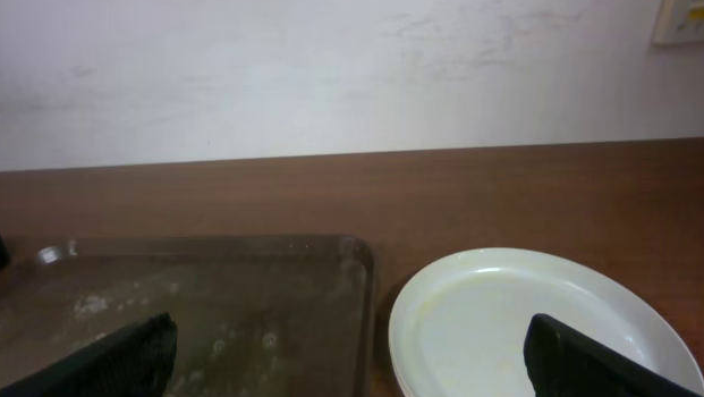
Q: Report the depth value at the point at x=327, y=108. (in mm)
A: 603
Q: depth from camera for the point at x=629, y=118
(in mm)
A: 564
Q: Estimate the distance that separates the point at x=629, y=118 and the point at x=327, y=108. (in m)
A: 0.471
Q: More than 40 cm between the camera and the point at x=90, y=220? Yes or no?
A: yes
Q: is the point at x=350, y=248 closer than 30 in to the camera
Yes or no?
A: yes
